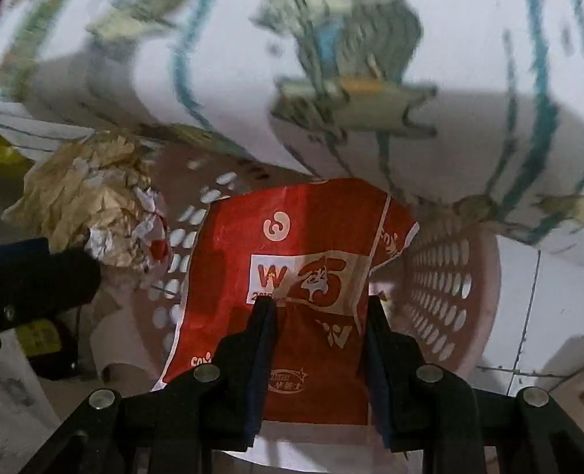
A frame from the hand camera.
Who is nearer to the camera, point (149, 28) or point (198, 294)?
point (149, 28)
How far away does point (367, 353) sit from the point where this was shot (inches)? A rough figure will do.
4
How far apart, point to point, are point (198, 294) and point (234, 326) (inches)? A rough figure will do.
1
So how far away from us is point (234, 326) in this picture (inches)? A rough figure will do.
5
Pick the nearer of point (44, 190) and point (557, 174).
point (557, 174)
How far back from the lens is point (266, 59) (inches)? A rough figure will do.
3
